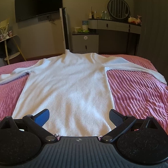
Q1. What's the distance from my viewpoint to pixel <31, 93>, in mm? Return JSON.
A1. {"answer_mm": 347}

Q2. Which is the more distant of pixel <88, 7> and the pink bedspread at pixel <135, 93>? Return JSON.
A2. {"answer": "pixel <88, 7>"}

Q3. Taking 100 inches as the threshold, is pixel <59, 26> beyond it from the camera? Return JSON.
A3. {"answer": false}

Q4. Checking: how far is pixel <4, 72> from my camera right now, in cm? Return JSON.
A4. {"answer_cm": 52.0}

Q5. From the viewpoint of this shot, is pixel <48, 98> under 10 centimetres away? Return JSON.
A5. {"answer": false}

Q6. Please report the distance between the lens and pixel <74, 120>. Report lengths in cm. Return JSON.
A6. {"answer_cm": 25.8}

